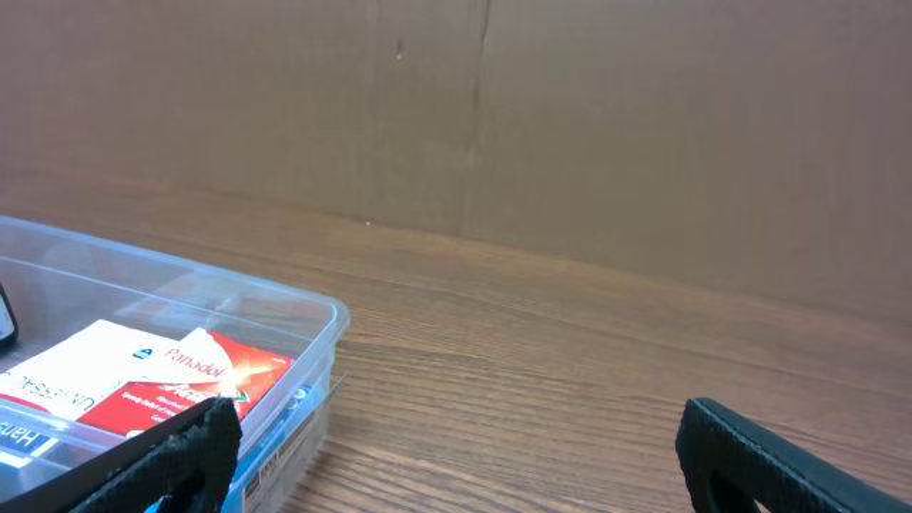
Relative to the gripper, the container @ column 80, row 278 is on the left.
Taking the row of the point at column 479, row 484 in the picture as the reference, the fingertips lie above it.
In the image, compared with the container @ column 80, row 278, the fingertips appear lower.
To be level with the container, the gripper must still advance 22.5 cm.
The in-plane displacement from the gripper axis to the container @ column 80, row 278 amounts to 27.4 cm to the left and 8.5 cm down.
